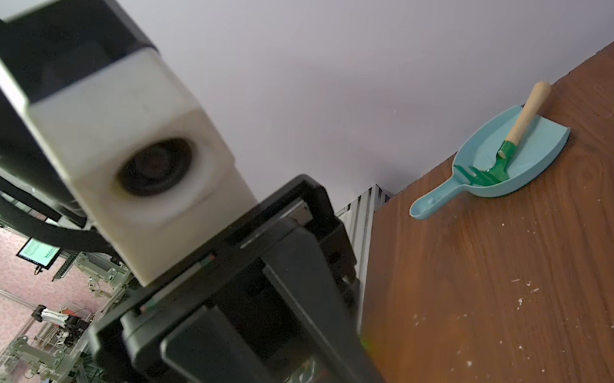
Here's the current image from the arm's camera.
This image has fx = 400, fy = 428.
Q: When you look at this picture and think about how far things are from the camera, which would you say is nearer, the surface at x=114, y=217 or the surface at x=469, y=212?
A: The surface at x=114, y=217 is closer.
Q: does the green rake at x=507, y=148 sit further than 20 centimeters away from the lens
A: Yes.
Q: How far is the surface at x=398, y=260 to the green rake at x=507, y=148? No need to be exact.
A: Around 20 centimeters, point to point.
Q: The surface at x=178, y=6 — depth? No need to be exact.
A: Depth: 61 centimeters.
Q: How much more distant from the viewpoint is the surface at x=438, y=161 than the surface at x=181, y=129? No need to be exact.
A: About 56 centimeters.
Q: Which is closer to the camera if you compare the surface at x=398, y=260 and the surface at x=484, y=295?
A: The surface at x=484, y=295 is closest.
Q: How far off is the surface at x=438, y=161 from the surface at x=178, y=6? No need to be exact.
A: That's roughly 45 centimeters.
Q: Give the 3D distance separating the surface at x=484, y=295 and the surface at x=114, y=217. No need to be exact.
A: Approximately 38 centimeters.
